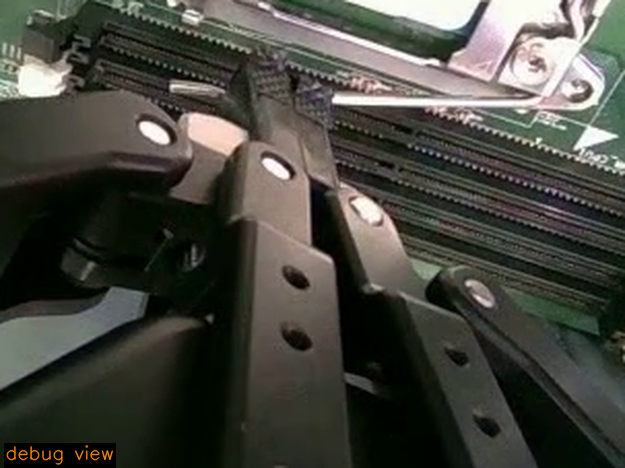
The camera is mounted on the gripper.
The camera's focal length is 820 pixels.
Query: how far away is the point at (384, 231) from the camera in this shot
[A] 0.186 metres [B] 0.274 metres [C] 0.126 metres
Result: C
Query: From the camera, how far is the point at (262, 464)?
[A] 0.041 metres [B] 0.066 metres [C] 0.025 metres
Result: B
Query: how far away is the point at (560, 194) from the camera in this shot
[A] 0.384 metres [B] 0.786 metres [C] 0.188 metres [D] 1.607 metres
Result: C
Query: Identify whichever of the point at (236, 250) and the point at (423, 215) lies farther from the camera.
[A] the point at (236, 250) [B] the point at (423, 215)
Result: B
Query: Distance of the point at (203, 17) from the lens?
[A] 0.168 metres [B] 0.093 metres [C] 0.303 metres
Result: A
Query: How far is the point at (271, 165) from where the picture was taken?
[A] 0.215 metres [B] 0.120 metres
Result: B
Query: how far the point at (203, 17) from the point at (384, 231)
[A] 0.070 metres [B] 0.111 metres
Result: A
